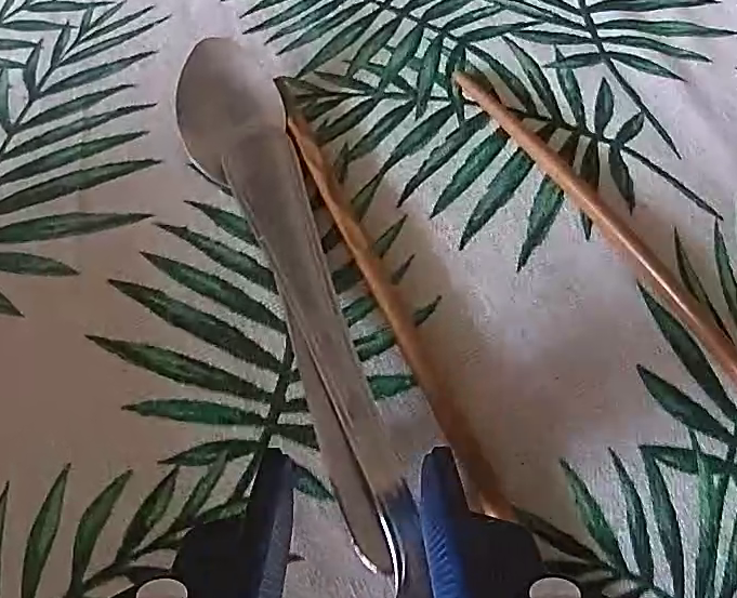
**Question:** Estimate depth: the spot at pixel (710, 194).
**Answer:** About 6.6 inches from the camera.

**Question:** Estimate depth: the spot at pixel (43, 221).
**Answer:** About 6.7 inches from the camera.

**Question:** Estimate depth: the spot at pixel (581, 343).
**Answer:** About 5.8 inches from the camera.

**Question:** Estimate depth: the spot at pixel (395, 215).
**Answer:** About 6.5 inches from the camera.

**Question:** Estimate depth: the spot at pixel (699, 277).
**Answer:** About 6.1 inches from the camera.

